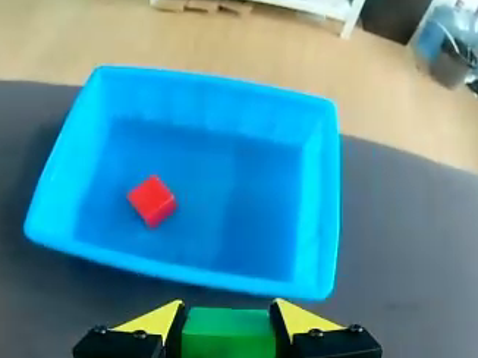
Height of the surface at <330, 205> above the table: 3 inches.
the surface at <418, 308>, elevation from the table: 0 inches.
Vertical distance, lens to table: 11 inches.
